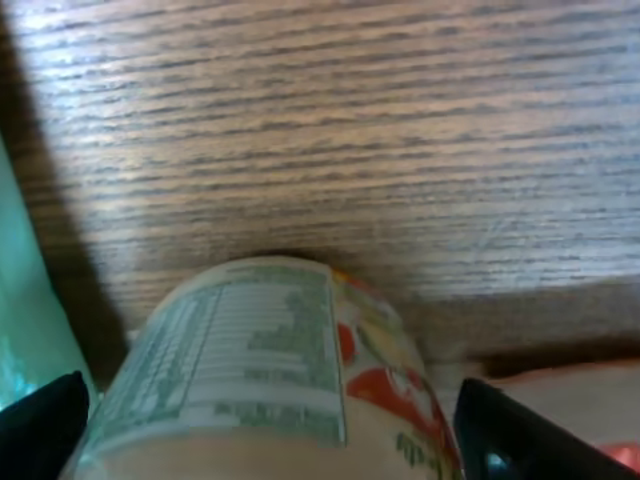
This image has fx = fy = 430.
which direction should the robot hand go, and how much, to face the small can seen at column 263, row 360 straight on
Pointing the fingers straight at the small can seen at column 263, row 360 calls for a shift of 0.1 cm to the left and 2.8 cm up.

Distance of the small can seen at column 263, row 360 from the lens?
The camera is separated from the small can seen at column 263, row 360 by 6.5 cm.

